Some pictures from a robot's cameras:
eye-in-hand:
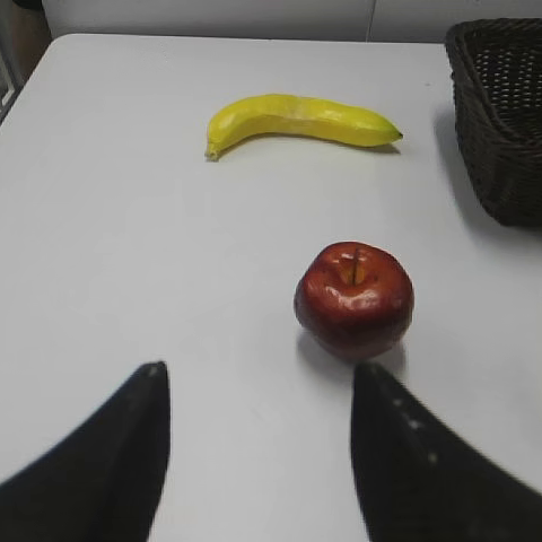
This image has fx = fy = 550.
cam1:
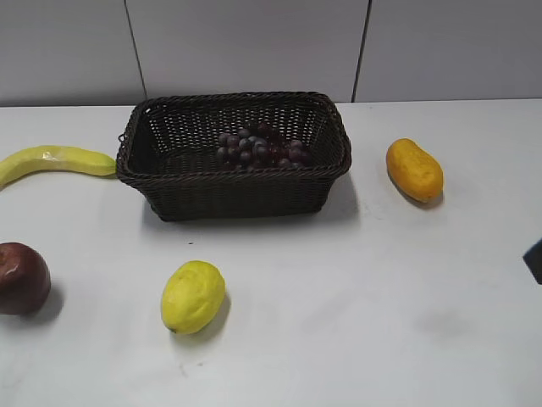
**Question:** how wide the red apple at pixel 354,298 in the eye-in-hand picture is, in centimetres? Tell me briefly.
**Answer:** Around 7.2 cm across.

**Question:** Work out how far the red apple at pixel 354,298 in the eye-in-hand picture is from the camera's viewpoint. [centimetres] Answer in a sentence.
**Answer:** The camera is 32.9 cm from the red apple at pixel 354,298 in the eye-in-hand picture.

